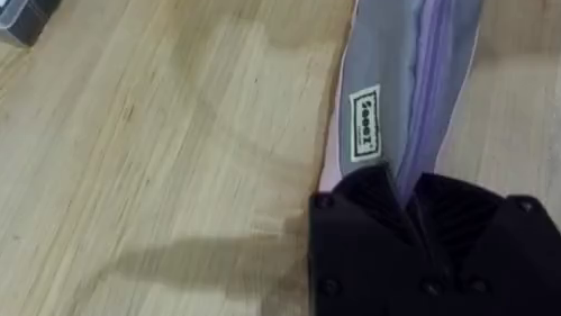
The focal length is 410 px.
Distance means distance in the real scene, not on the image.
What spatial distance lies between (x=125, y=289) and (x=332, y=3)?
244 millimetres

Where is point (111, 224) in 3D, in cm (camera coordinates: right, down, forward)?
(-10.5, 4.1, 26.2)

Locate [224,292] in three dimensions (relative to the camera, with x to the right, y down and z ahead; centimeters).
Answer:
(-3.4, 8.1, 25.1)

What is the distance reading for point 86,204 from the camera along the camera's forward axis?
0.870 feet

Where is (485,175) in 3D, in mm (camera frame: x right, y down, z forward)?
(140, 12, 274)

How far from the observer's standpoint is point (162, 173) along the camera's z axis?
0.27 metres

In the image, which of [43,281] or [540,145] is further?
[540,145]

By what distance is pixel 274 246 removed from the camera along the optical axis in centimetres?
25.9

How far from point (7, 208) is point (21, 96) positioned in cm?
7.7

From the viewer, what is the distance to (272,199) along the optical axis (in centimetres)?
26.7

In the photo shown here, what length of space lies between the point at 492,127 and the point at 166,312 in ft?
0.81

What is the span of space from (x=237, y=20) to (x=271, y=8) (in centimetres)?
2.8

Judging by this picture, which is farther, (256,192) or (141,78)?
(141,78)

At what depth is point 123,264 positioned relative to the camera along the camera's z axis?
25.5 cm

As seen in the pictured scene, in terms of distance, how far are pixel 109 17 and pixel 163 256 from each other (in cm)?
17.9

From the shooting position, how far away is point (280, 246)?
259 millimetres

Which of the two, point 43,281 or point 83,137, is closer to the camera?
point 43,281

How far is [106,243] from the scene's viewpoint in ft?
0.85

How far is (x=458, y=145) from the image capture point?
0.917 feet

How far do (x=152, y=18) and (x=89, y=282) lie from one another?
0.610 feet

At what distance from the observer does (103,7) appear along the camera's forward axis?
307 mm
